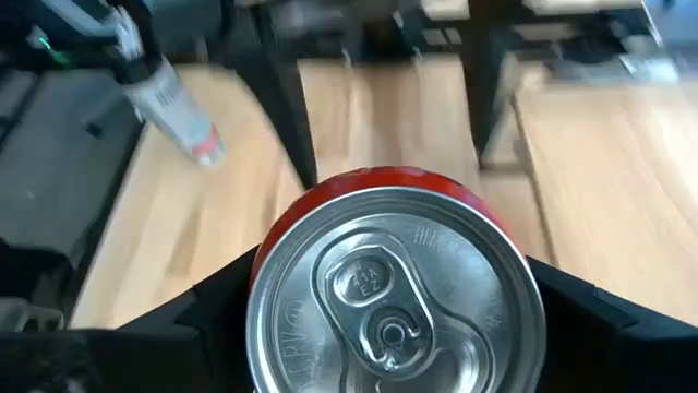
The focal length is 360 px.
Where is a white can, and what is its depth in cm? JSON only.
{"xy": [158, 96], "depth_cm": 37.5}
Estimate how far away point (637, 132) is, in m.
0.288
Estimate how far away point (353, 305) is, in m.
0.071
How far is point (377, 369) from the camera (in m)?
0.070
